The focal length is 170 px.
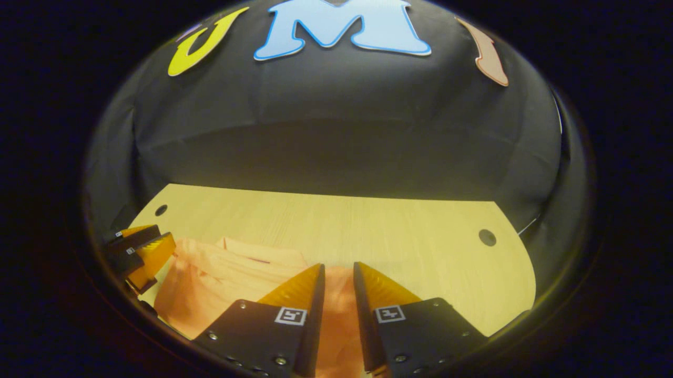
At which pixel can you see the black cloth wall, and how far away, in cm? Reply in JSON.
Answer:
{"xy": [336, 147], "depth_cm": 31.2}

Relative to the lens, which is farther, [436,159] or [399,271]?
[436,159]

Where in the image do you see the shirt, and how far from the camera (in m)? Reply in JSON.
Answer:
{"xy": [231, 272], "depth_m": 0.186}

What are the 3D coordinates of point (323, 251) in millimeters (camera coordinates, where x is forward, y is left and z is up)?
(251, 21, -104)

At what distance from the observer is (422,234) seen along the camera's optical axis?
27.2 cm

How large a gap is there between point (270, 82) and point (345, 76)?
0.472 ft

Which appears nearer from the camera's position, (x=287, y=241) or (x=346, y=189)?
(x=287, y=241)

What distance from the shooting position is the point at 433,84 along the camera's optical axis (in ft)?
0.688

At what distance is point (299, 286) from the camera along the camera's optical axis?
9.7 centimetres

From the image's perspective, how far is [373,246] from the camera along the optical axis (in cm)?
25.7

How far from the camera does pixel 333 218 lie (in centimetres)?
31.1

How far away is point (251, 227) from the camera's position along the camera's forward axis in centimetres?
28.2

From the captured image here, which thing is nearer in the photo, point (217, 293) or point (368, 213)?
point (217, 293)

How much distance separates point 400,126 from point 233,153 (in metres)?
0.364

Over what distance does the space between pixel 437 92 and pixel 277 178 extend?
0.396m

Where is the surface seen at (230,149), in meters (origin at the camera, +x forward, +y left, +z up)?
(0.324, 0.251, 0.115)

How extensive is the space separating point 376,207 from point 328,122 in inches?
8.32

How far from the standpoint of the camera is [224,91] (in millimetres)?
239

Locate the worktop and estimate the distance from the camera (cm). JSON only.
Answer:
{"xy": [420, 246], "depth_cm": 25.1}

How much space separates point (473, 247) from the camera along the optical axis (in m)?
0.230
